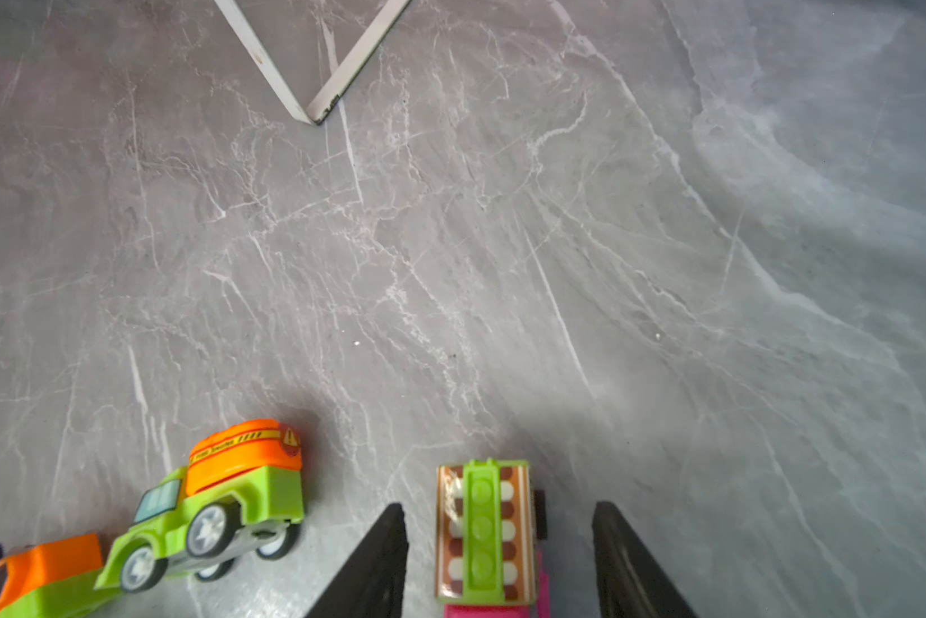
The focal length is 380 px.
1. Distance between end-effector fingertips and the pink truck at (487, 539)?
5 mm.
